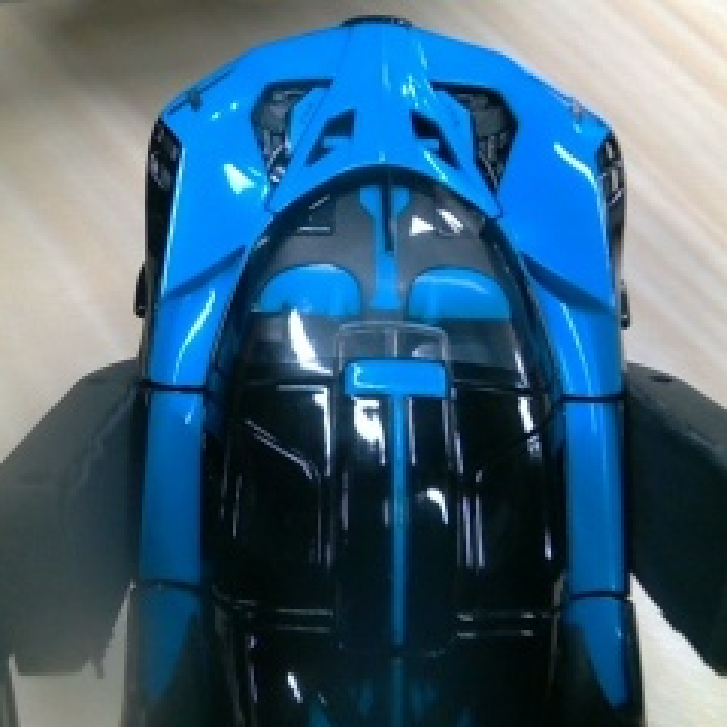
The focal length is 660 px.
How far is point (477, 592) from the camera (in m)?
0.069
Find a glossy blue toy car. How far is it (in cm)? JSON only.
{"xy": [380, 574], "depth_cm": 6.6}
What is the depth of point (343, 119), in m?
0.077
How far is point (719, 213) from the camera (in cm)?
15.8
